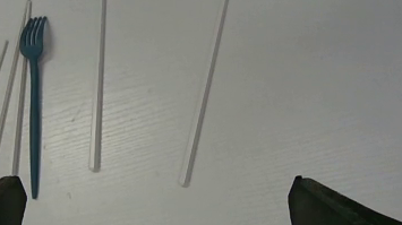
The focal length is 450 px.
The straight-line distance between the gripper tips and the blue fork at column 34, row 99 is 28.8 centimeters.
